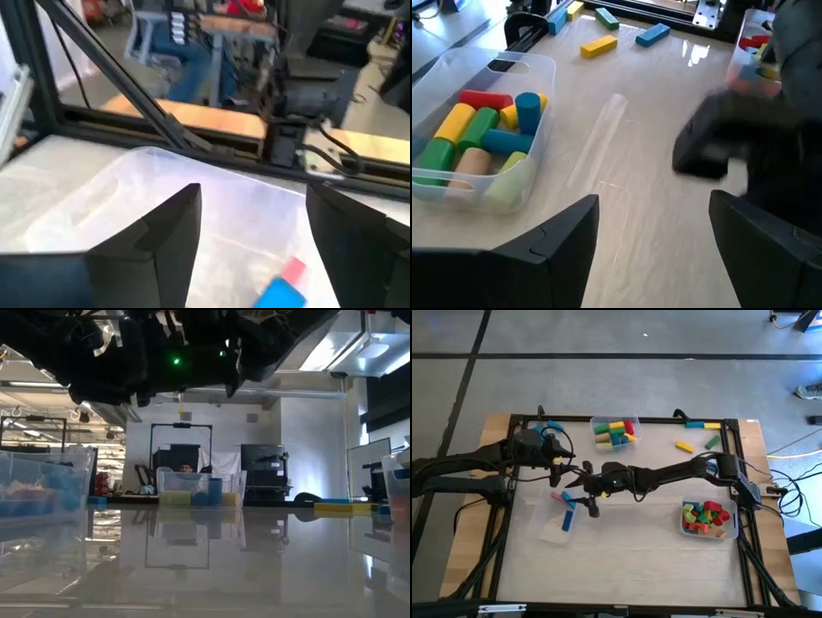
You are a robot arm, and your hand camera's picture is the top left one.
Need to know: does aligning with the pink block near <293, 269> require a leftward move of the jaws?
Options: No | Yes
No
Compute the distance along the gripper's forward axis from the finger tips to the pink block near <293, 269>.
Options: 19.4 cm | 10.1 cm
10.1 cm
